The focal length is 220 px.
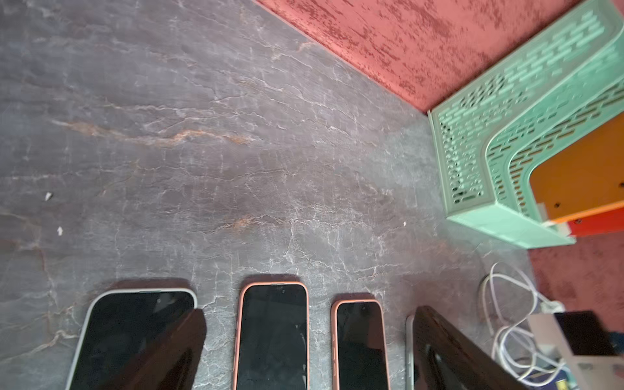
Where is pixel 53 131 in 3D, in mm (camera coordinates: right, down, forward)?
(-230, -52, 196)

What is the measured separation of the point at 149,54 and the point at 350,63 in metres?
0.380

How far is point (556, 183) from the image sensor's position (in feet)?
1.444

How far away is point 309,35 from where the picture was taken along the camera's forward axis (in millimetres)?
449

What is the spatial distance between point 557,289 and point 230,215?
2.599 feet

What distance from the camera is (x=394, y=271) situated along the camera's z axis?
13.14 inches

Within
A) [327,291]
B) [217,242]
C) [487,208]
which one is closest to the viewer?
[217,242]

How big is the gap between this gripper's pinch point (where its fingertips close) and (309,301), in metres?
0.176

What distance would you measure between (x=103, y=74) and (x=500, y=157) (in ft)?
2.149

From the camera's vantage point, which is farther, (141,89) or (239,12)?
(239,12)

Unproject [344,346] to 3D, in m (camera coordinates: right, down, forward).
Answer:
(0.041, 0.166, 0.252)

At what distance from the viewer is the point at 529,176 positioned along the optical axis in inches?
18.72

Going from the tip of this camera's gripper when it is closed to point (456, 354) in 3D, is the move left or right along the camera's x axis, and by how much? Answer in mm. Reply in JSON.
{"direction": "right", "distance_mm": 46}

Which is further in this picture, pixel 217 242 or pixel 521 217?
pixel 521 217

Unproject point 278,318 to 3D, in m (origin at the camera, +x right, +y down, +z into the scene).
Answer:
(-0.032, 0.121, 0.226)

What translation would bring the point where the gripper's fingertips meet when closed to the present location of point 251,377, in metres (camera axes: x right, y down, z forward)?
(-0.054, 0.110, 0.108)

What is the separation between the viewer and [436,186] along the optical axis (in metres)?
0.460

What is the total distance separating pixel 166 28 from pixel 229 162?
0.187m

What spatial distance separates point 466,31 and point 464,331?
501 millimetres

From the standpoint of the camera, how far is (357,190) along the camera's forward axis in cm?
35.1

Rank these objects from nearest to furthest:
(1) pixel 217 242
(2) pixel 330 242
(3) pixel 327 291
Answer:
(1) pixel 217 242
(3) pixel 327 291
(2) pixel 330 242

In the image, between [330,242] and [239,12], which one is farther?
[239,12]

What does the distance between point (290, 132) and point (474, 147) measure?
0.367 metres

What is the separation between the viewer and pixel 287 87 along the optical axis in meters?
0.349

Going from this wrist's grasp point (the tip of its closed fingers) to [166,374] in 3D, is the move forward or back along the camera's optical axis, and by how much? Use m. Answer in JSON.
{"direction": "back", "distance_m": 0.022}

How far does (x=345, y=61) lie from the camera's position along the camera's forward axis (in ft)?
1.579

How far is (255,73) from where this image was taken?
0.327m
